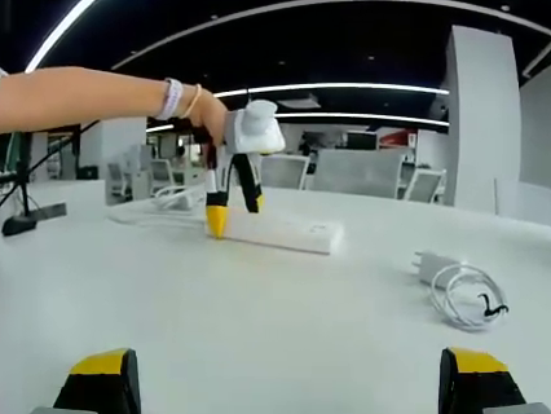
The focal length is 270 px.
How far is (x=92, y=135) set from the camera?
4.010 meters

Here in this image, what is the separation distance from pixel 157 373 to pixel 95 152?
200.43 inches

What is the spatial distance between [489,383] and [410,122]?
5.263 metres

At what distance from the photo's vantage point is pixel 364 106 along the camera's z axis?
4.674 meters

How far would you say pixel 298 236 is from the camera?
35.3 centimetres

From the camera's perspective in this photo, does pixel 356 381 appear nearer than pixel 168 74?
Yes

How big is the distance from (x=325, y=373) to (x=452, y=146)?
3.208 metres

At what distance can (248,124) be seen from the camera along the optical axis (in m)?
0.360

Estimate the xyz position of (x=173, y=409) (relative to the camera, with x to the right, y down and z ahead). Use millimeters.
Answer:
(-52, 98, 101)

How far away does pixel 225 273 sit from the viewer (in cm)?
27.7

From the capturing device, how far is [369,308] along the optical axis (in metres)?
0.209

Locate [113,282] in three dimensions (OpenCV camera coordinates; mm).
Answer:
(-166, 72, 235)

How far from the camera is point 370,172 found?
1215mm

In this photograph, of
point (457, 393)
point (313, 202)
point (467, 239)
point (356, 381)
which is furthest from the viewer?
point (313, 202)

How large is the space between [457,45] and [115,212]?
3.219 m

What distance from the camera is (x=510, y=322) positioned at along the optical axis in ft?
0.523

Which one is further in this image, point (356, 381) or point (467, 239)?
point (467, 239)

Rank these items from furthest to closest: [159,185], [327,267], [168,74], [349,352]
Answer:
[168,74], [159,185], [327,267], [349,352]

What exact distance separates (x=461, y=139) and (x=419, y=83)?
7.024 feet

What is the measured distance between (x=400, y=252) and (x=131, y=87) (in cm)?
42.8

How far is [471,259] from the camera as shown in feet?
1.080

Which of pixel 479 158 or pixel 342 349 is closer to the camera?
pixel 342 349

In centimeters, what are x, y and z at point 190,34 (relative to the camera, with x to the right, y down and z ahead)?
(-116.4, -237.4, 306.4)
